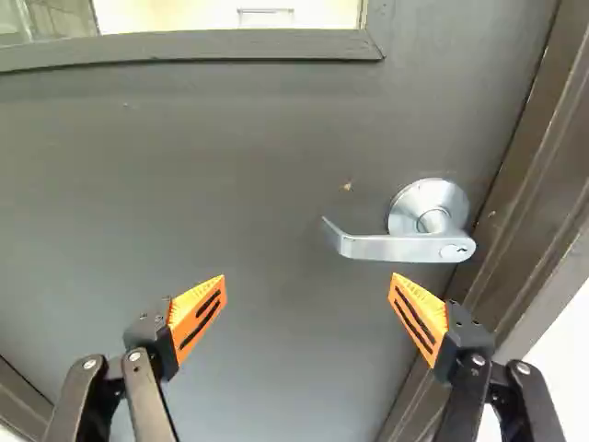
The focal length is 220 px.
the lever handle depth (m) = 0.192
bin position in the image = bin not visible
